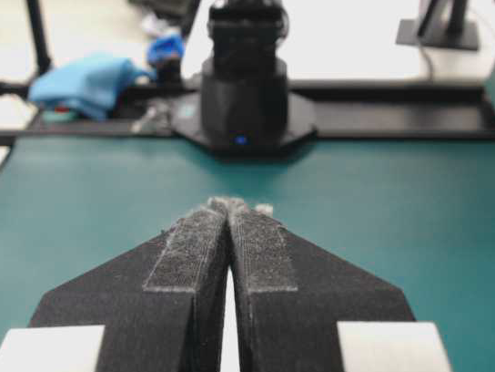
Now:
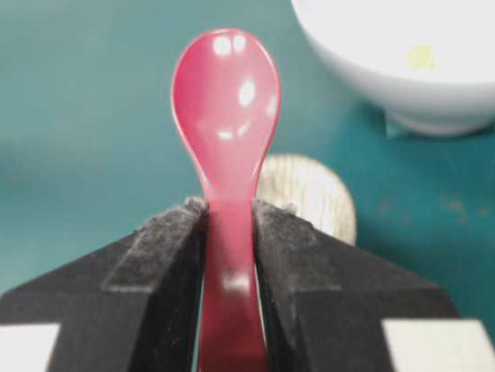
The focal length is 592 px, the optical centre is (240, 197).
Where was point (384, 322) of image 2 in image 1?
on the gripper
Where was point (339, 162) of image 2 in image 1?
out of view
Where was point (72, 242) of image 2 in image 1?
out of view
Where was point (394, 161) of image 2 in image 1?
out of view
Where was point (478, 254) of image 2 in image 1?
out of view
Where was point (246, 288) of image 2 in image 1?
out of view
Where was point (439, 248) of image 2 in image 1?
out of view
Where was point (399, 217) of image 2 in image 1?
out of view
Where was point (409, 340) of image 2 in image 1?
on the gripper
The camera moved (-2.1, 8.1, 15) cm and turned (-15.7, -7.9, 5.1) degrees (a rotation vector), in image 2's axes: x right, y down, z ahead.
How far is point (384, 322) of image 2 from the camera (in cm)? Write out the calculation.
Match in image 1: it moves with the camera, so can't triangulate
Depth ≈ 8.3 cm
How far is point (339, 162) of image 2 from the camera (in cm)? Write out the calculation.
Match in image 1: out of view, so can't triangulate
Depth ≈ 29.4 cm
